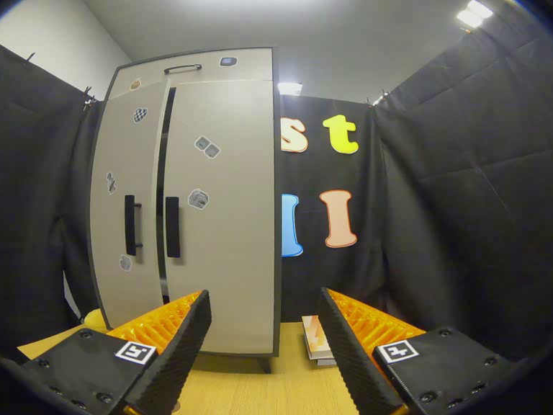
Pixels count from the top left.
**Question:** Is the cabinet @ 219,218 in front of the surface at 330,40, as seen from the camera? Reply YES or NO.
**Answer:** YES

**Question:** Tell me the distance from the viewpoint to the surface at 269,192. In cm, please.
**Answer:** Roughly 48.5 centimeters.

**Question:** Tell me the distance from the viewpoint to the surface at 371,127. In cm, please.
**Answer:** 120.5 centimeters.

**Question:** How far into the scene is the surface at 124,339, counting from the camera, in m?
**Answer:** Its depth is about 0.069 meters.

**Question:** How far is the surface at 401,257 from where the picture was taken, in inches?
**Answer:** Its depth is about 37.5 inches.

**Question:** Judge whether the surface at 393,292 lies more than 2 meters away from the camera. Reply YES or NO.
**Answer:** NO

